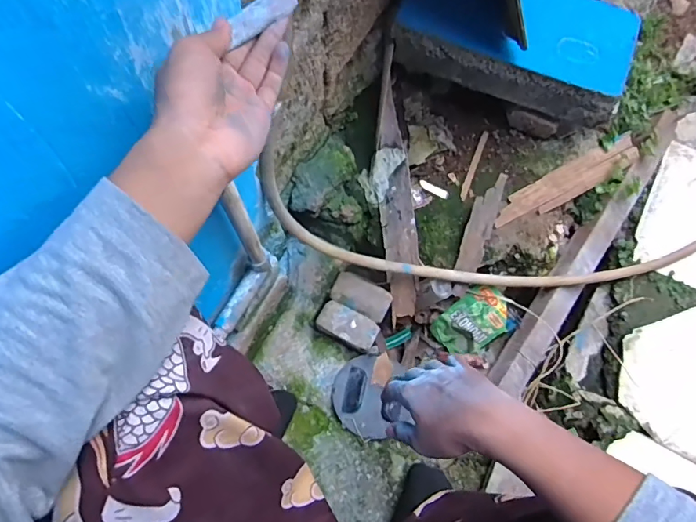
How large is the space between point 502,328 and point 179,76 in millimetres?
703

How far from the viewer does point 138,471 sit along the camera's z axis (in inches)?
12.49

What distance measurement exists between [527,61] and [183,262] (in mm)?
669

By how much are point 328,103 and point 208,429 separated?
582 mm

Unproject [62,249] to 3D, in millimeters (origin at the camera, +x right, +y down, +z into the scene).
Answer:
(-155, -6, 264)

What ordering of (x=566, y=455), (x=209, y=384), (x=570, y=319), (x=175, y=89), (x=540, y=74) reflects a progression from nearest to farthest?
(x=175, y=89) < (x=566, y=455) < (x=209, y=384) < (x=540, y=74) < (x=570, y=319)

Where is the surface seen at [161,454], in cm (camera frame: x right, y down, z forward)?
(-12.6, 13.1, 32.6)

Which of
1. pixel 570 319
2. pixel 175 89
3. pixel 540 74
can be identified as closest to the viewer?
pixel 175 89

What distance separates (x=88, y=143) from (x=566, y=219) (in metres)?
0.807

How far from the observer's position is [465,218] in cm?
83.4

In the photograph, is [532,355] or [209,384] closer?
[209,384]

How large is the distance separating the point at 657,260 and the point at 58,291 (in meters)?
0.902

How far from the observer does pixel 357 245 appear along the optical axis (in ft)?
2.895

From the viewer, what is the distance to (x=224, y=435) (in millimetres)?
366

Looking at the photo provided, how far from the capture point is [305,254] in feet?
2.804

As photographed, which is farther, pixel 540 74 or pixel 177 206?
pixel 540 74

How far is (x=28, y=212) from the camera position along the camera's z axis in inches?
11.52

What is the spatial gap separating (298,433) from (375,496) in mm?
147

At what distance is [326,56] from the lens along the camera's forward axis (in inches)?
26.66

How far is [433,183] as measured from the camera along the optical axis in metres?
0.856

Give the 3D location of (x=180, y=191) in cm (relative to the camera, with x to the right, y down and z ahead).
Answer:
(-9.6, -4.0, 27.6)

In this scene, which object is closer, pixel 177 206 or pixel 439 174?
pixel 177 206

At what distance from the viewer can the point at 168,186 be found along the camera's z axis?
0.273 metres
